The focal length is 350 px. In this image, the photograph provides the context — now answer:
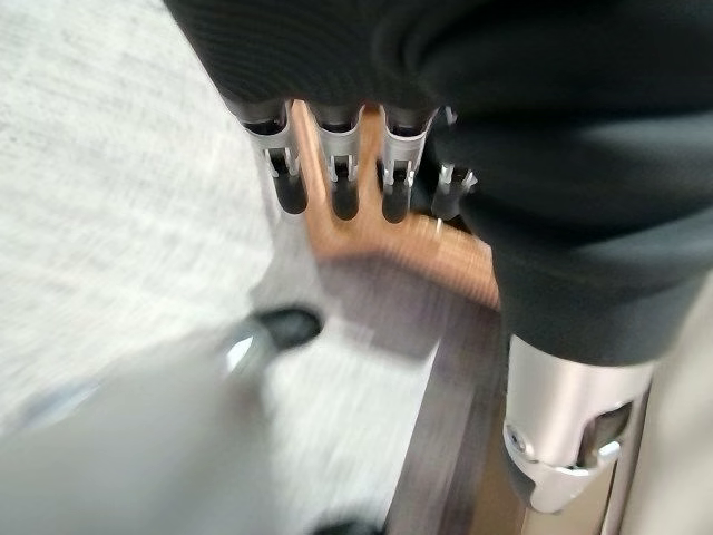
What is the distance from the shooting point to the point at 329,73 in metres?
0.07

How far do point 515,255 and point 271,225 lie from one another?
1.611 feet

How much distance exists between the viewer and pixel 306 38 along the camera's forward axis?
0.197ft

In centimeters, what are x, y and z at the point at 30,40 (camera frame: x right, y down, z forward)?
(-43.6, -32.3, 44.5)

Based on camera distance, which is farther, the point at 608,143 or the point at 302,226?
the point at 302,226

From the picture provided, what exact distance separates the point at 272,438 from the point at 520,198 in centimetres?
52.3

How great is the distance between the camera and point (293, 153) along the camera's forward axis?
0.14 meters

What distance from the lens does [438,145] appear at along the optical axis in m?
0.07

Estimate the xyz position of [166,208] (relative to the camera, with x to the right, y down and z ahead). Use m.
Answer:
(-0.270, -0.107, 0.478)

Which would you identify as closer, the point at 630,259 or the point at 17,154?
the point at 630,259

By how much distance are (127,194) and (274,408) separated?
35.4cm

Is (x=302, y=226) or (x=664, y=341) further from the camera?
(x=302, y=226)

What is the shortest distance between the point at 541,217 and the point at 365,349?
0.51 m

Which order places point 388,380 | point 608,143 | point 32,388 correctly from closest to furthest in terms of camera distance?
1. point 608,143
2. point 32,388
3. point 388,380

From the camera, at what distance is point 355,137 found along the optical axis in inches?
5.59

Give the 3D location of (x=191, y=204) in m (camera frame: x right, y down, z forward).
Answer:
(-0.242, -0.116, 0.489)

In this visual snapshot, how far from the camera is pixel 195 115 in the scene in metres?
0.50

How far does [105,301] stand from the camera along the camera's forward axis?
44.4cm

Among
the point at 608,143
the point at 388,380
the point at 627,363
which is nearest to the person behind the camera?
the point at 608,143

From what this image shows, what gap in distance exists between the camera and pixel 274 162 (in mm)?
135

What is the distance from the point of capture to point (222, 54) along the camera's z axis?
0.07 m

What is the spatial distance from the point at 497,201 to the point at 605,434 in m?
0.06

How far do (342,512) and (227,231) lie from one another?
449 mm
